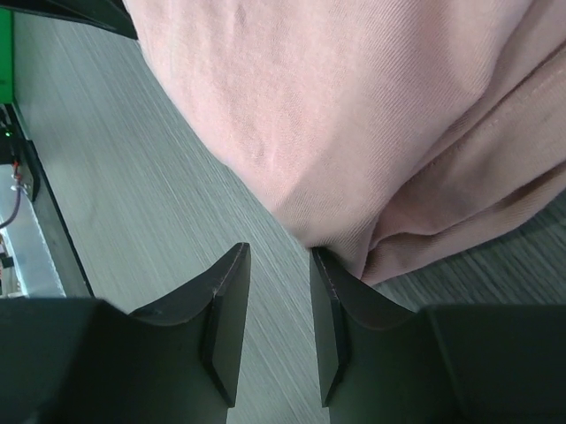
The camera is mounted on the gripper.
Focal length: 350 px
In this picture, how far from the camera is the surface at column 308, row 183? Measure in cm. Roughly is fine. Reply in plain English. The surface at column 308, row 183 sits 11 cm from the camera.
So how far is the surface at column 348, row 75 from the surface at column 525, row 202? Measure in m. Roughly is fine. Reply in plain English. The distance from the surface at column 348, row 75 to the surface at column 525, row 202 is 0.06 m.
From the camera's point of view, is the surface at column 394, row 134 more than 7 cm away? yep
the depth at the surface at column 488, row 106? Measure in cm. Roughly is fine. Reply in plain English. In this image, the depth of the surface at column 488, row 106 is roughly 9 cm.
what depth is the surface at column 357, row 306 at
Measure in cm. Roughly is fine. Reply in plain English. The surface at column 357, row 306 lies at roughly 8 cm from the camera.
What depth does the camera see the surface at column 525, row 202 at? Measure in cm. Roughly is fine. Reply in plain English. The camera sees the surface at column 525, row 202 at a depth of 10 cm.
